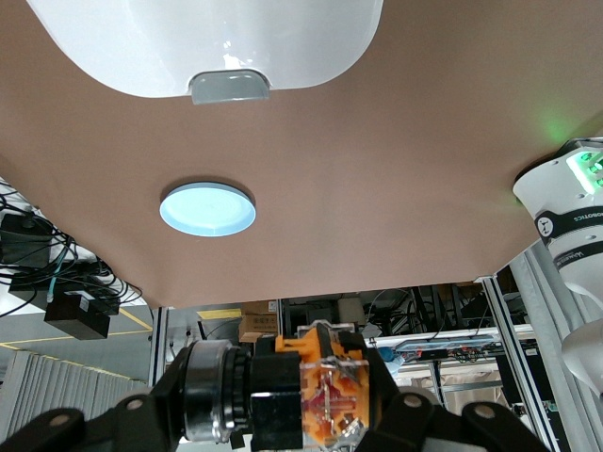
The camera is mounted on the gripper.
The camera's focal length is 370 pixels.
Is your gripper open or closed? Can't tell from this view
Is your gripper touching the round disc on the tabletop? No
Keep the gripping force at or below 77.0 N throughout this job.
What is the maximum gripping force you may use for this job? The maximum gripping force is 77.0 N.
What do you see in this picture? A brown tabletop with a pale blue round object on it, a white rounded object at the top edge, a white robot arm on the right, black and orange hardware at the bottom, and cables and boxes in the background.
Camera-wise, the spot at pixel (235, 200) or the spot at pixel (89, 134), which is closer? Answer in a sentence. It's the spot at pixel (89, 134).
Compute the depth of the spot at pixel (192, 221) in camera coordinates. Tell me briefly. Looks like 76.7 cm.
Can you tell me whether the point at (320, 390) or the box at (208, 42) is closer to the camera? Answer in a sentence. The point at (320, 390) is closer.
